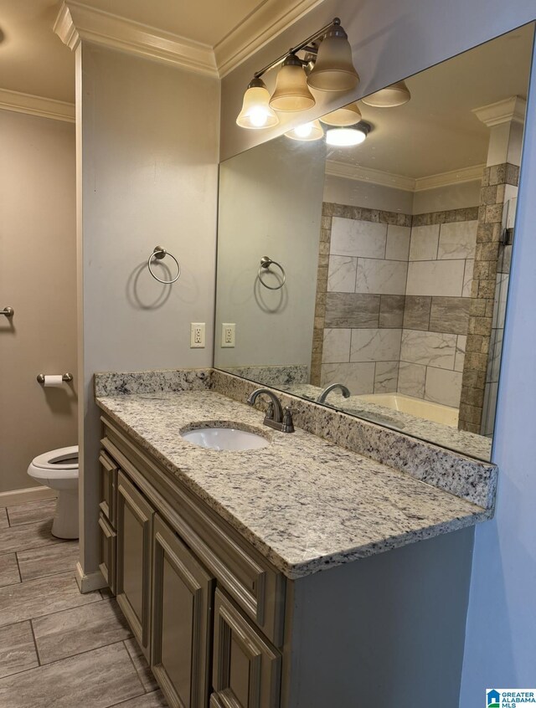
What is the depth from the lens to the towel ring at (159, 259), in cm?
213.7
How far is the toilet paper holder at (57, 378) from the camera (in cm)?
301.5
